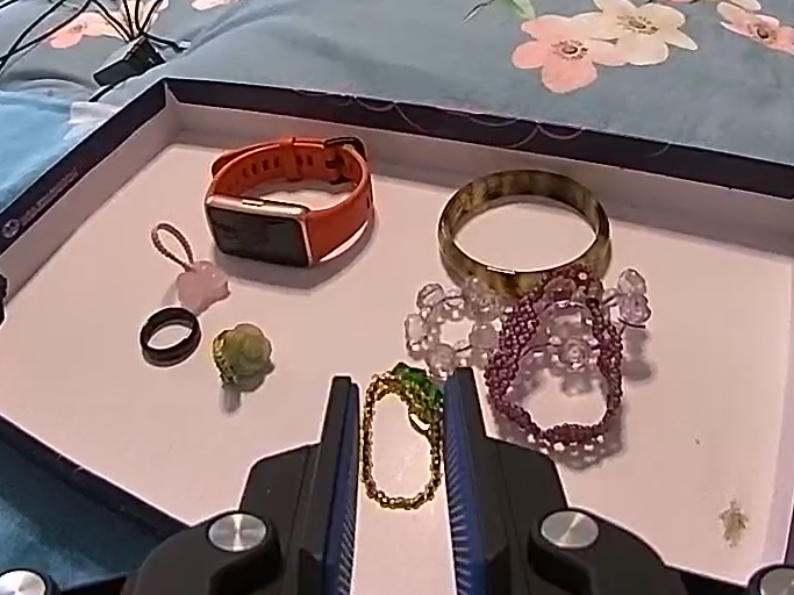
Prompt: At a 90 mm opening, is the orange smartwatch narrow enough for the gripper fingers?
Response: yes

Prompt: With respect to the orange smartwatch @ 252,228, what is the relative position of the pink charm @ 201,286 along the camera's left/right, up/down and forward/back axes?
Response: left 18 mm, down 21 mm, back 5 mm

